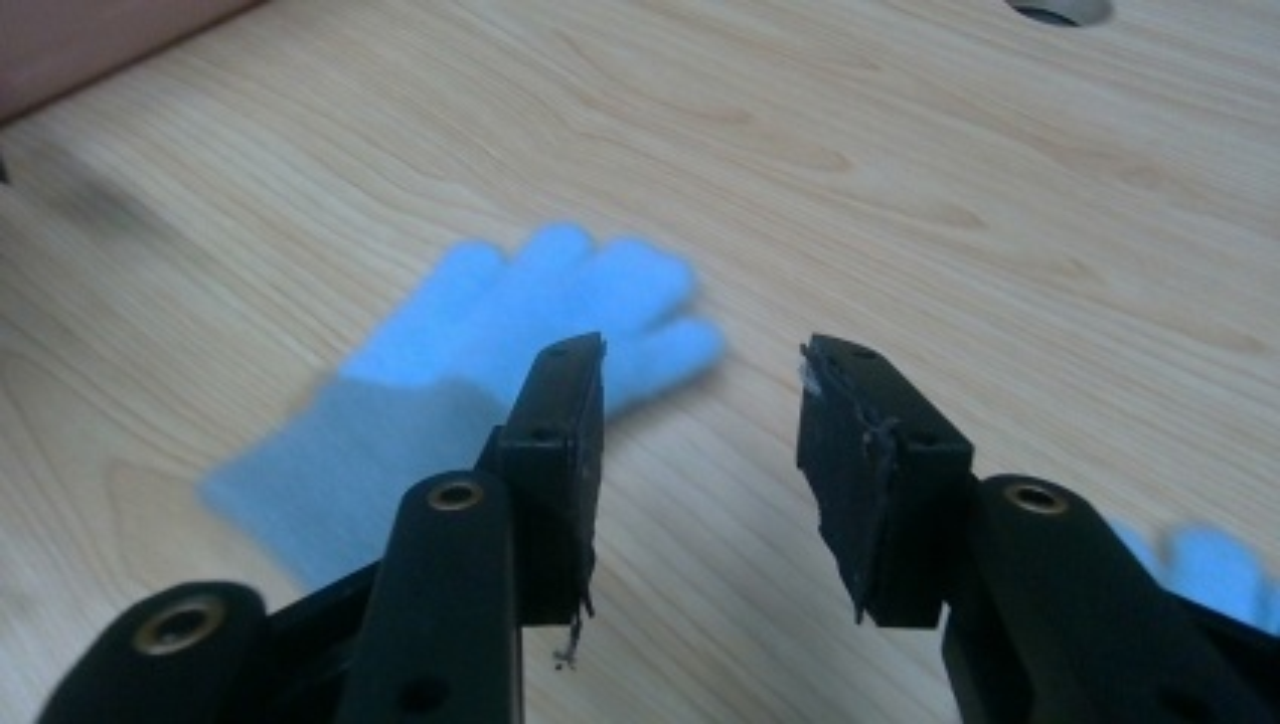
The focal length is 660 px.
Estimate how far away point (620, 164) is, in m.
0.236
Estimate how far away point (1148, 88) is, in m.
0.263
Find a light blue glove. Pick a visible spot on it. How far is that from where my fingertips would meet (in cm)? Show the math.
Where the fingertips would meet: at (690, 399), depth ~ 11.2 cm
Light blue glove: at (396, 420), depth ~ 16.0 cm
Ahead = object depth - fingertip depth = 16.0 - 11.2 = 4.8 cm
Right of the fingertips ~ -6.8 cm
Down from the fingertips ~ 0.8 cm
Total distance = sqrt(ahead**2 + right**2 + down**2) = sqrt(4.8**2 + (-6.8)**2 + 0.8**2) = 8.4 cm
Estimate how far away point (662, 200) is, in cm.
22.5
